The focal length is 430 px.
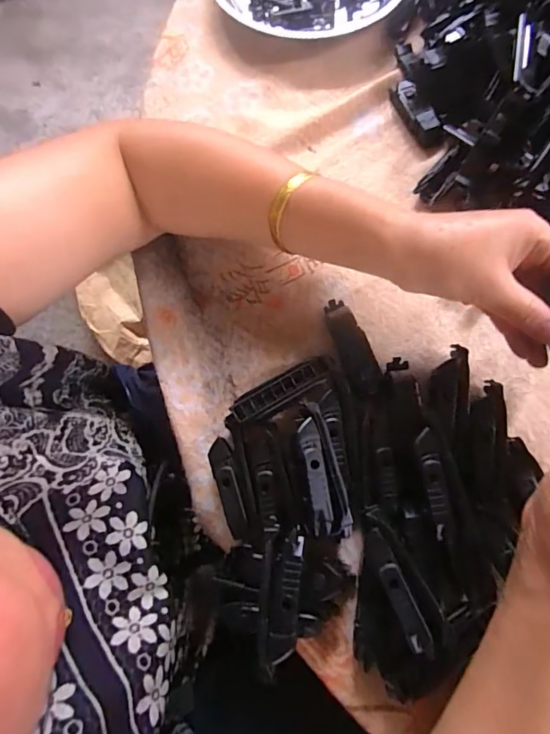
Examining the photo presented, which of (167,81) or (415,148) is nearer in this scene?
(415,148)

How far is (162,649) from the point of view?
27.6cm

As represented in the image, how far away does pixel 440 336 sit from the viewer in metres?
0.311

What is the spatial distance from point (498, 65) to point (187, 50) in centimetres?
27.0

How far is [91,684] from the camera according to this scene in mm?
248

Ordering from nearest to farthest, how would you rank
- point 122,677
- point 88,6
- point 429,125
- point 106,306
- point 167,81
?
point 122,677 < point 429,125 < point 167,81 < point 106,306 < point 88,6

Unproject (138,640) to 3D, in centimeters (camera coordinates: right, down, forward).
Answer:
(-7.8, 15.7, 27.1)

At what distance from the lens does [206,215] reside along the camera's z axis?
0.946 ft

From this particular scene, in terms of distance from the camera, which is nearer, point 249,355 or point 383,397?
point 383,397

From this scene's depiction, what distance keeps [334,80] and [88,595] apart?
0.431m

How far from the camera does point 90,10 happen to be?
1.412 m

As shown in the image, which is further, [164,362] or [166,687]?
[164,362]

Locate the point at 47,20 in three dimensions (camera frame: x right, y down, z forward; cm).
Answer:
(-74.6, -114.9, 140.9)

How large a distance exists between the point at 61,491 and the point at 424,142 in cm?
36.7

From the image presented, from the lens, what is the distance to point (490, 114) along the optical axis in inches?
11.95

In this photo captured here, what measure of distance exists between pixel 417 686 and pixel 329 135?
39.3cm

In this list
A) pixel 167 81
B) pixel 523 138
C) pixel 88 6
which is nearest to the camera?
pixel 523 138

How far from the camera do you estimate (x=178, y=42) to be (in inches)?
15.27

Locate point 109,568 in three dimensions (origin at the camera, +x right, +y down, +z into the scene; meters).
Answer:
(-0.100, 0.122, 0.285)

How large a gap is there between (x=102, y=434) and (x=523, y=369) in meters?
0.304

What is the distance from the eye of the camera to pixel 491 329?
30.8 centimetres

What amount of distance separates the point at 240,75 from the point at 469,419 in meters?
0.350

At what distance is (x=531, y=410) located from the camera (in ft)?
0.964
